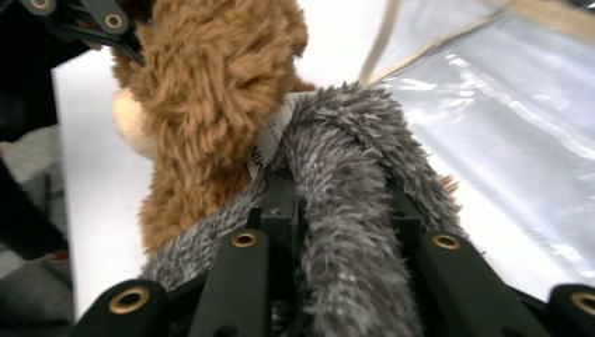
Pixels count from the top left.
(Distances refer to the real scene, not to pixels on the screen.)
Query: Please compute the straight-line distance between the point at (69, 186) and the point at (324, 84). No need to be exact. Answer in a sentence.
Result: As the crow flies, the point at (69, 186) to the point at (324, 84) is 27 centimeters.
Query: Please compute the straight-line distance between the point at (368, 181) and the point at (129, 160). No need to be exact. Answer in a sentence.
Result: As the crow flies, the point at (368, 181) to the point at (129, 160) is 29 centimeters.
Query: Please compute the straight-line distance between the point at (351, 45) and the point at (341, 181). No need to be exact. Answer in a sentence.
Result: As the crow flies, the point at (351, 45) to the point at (341, 181) is 32 centimeters.
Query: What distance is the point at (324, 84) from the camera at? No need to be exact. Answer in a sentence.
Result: The camera sees the point at (324, 84) at a depth of 32 centimeters.
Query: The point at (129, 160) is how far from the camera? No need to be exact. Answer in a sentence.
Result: The point at (129, 160) lies at roughly 30 centimeters from the camera.
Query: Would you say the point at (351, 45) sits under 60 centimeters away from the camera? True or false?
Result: True.
